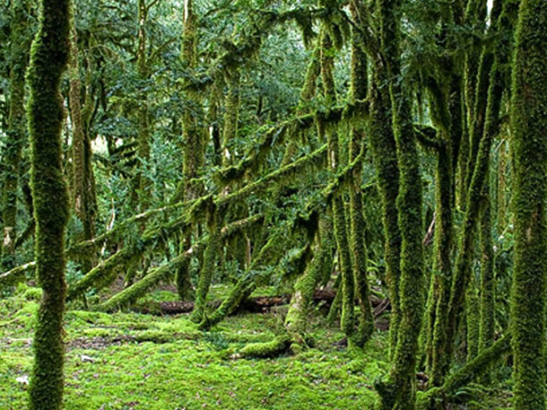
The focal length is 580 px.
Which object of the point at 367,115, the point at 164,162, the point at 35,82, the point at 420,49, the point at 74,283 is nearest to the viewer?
the point at 35,82

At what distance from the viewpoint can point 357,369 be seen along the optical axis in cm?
874

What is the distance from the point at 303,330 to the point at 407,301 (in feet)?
16.7

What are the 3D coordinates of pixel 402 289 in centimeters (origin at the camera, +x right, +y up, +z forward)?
(132, -87, 579)

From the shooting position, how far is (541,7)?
176 inches

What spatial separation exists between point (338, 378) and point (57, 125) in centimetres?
554

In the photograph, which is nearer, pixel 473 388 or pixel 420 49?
pixel 420 49

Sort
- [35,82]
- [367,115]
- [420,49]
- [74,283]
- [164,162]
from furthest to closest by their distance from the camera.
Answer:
1. [164,162]
2. [74,283]
3. [367,115]
4. [420,49]
5. [35,82]

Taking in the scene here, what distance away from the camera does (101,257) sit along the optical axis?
1299 cm

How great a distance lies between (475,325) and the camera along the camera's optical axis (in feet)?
30.2

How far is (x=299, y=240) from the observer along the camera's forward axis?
1133cm

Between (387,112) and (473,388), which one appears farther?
(473,388)

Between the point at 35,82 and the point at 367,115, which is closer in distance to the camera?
the point at 35,82

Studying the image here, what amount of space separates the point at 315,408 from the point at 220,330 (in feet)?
12.0

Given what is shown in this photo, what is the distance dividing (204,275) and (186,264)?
2.22 meters

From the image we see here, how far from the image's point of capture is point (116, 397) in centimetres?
704

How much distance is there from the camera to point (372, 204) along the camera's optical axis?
1175 centimetres

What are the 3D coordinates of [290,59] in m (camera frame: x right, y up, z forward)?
(0.63, 4.52, 18.67)

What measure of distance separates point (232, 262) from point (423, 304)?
7.27 m

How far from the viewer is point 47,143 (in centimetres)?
447

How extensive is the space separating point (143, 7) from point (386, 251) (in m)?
12.5

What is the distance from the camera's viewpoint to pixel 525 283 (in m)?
4.56

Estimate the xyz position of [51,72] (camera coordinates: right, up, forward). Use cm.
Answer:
(-157, 94, 448)
